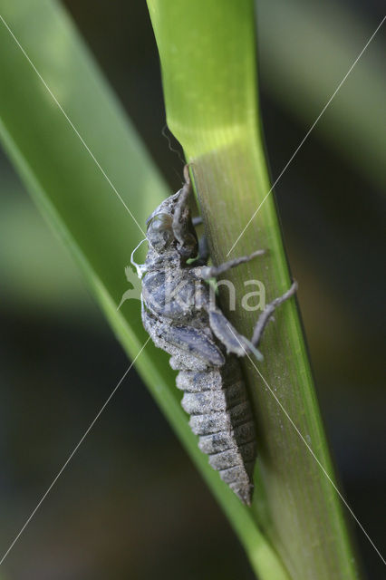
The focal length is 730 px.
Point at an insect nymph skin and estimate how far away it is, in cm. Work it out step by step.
Position in the image: (200, 339)
Opposite edges: (162, 203), (246, 502)
Size in the image = sqrt((246 - 162)^2 + (502 - 203)^2) = 311 px
Physical size ≈ 2.8 cm
Distance = focal length * physical size / size in the image = 730 * 2.8 / 311 = 6.6 cm
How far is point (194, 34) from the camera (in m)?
0.046
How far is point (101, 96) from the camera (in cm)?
6.1
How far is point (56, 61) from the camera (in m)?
0.060
